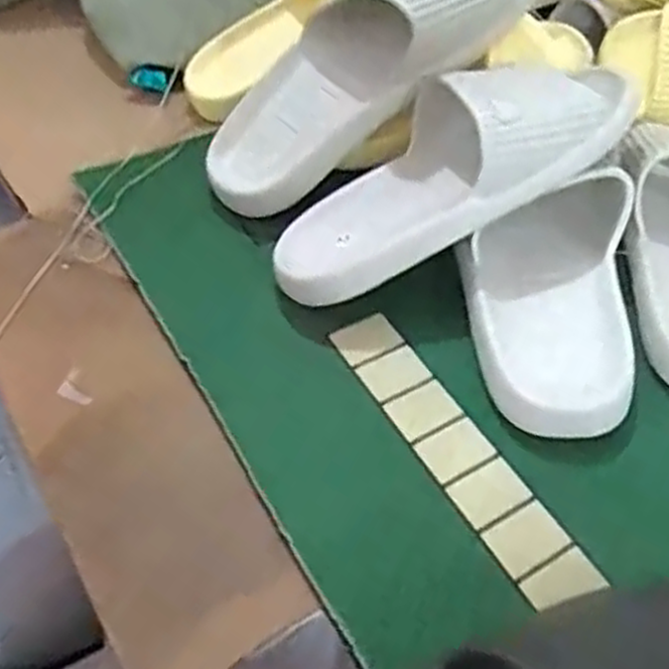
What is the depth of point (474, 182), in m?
0.494
